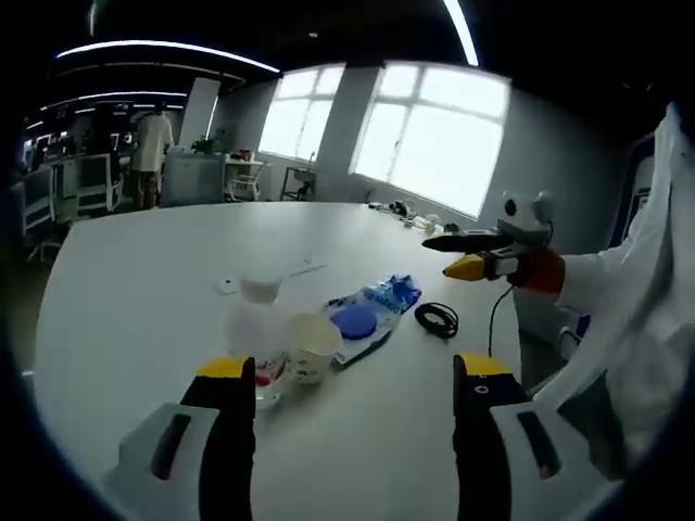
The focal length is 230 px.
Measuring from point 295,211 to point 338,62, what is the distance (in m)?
3.302

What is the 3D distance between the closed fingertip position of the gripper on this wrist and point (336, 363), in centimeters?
22.3

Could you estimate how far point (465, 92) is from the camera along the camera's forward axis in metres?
1.876

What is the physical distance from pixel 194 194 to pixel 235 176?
2068 mm

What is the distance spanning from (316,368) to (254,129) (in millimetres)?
5132

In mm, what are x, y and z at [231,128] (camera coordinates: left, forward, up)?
(3070, 4439, 3250)

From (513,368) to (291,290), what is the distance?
0.525m

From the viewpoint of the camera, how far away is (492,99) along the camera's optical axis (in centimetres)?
172.0

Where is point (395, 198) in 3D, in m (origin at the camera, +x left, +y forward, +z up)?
(-0.484, 2.607, 0.714)

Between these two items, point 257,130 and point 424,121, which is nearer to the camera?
point 424,121

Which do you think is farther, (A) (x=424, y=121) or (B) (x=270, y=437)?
(A) (x=424, y=121)

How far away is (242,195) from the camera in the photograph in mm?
2453

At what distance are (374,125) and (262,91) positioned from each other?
314.5 cm

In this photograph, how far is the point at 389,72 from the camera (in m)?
2.312

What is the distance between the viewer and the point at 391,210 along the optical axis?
1.822 metres

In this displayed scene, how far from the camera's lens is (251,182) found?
2382 mm

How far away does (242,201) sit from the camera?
2.403 metres

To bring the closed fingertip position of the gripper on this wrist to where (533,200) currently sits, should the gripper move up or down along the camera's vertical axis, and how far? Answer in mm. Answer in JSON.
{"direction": "up", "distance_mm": 128}

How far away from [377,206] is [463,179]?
116.6cm

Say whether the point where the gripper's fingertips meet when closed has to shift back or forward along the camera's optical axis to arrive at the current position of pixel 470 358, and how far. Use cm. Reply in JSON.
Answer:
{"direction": "back", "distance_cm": 2.6}

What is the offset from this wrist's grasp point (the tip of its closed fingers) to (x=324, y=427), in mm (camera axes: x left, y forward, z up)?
(33, 90, -148)

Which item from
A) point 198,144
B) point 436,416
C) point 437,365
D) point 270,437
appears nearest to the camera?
point 270,437

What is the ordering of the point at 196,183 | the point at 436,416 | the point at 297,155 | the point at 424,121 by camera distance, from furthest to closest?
the point at 297,155 → the point at 424,121 → the point at 196,183 → the point at 436,416

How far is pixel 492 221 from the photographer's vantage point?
79.54 inches

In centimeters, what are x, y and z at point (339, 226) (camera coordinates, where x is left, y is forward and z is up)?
(6.7, 99.0, 14.1)

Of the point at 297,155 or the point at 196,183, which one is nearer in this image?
the point at 196,183

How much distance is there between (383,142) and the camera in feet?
8.521
